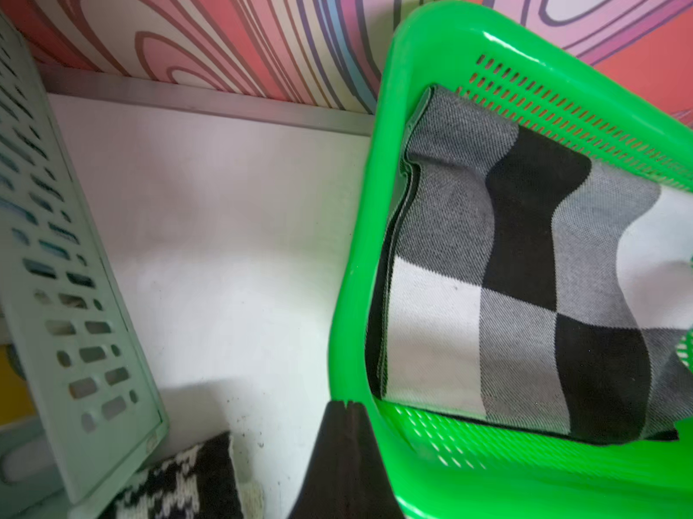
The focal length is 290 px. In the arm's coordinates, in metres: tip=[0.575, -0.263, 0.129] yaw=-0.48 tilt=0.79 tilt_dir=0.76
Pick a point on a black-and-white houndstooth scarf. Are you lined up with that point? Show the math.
Black-and-white houndstooth scarf: at (542, 301)
Going straight down, the gripper lands at: (293, 378)
Offset right in the image ≈ 0.189 m
Offset up in the image ≈ 0.050 m
Image right, in the arm's axes = (cos(yaw), sin(yaw)) = (cos(-0.48), sin(-0.48)) = (0.887, -0.462)
Image up, in the arm's axes = (-sin(yaw), cos(yaw)) = (0.462, 0.887)
Move = offset right × image right + offset up × image up = 0.189 × (0.887, -0.462) + 0.050 × (0.462, 0.887) = (0.191, -0.043) m
Target = tip + move = (0.575, -0.263) + (0.191, -0.043) = (0.766, -0.306) m
Distance to move = √(0.191² + (-0.043)²) = 0.196 m
Lined up (within 0.02 m)? 0.196 ≥ 0.02, so no
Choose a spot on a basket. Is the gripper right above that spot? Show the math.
Basket: at (548, 94)
Going straight down, the gripper lands at: (293, 378)
Offset right in the image ≈ 0.152 m
Offset up in the image ≈ 0.175 m
Image right, in the arm's axes = (cos(yaw), sin(yaw)) = (cos(-0.48), sin(-0.48)) = (0.887, -0.462)
Image up, in the arm's axes = (-sin(yaw), cos(yaw)) = (0.462, 0.887)
Move = offset right × image right + offset up × image up = 0.152 × (0.887, -0.462) + 0.175 × (0.462, 0.887) = (0.216, 0.085) m
Target = tip + move = (0.575, -0.263) + (0.216, 0.085) = (0.791, -0.178) m
Distance to move = √(0.216² + 0.085²) = 0.232 m
Lined up (within 0.02 m)? 0.232 ≥ 0.02, so no
